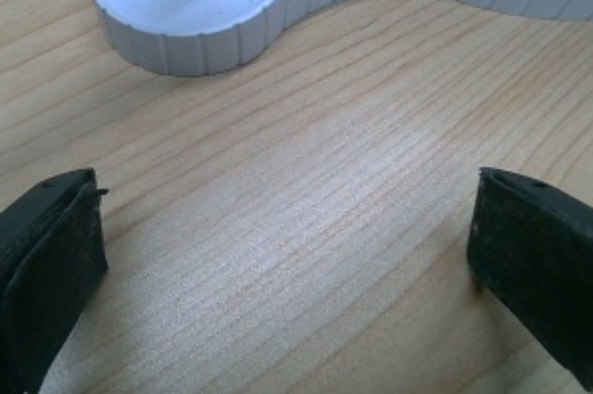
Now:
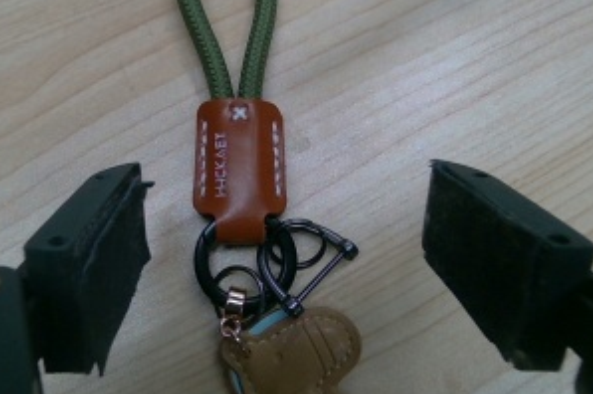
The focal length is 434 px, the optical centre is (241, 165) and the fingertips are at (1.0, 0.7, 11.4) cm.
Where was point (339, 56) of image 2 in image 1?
out of view
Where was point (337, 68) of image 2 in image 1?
out of view
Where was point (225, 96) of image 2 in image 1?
out of view
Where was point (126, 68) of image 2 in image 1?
out of view
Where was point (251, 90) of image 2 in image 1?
out of view
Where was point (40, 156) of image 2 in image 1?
out of view
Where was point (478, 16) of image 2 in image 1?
[148, 122]
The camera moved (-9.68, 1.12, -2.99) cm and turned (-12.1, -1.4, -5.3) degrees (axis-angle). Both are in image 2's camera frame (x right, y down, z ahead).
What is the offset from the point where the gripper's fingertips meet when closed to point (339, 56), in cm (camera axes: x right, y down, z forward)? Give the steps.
Same point in image 1: out of view, so can't triangulate
Estimated depth ≈ 13.5 cm
Right of the camera = (x - centre x) · depth / focal length = (339 - 241) · 13.5 / 434 = 3.0 cm
Down from the camera = (y - centre y) · depth / focal length = (56 - 165) · 13.5 / 434 = -3.4 cm
From the fingertips = (right, down, depth) - fingertips = (3.0, -3.4, 13.5) - (1.0, 0.7, 11.4) = (2.0, -4.1, 2.1) cm
If I closed now, would that point be between the fingertips? no
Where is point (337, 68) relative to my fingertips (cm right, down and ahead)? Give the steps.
Same point in image 1: out of view, so can't triangulate
Estimated depth ≈ 13.4 cm
Right of the camera = (x - centre x) · depth / focal length = (337 - 241) · 13.4 / 434 = 3.0 cm
Down from the camera = (y - centre y) · depth / focal length = (68 - 165) · 13.4 / 434 = -3.0 cm
From the fingertips = (right, down, depth) - fingertips = (3.0, -3.0, 13.4) - (1.0, 0.7, 11.4) = (2.0, -3.7, 2.0) cm
If I closed now, would that point be between the fingertips? no
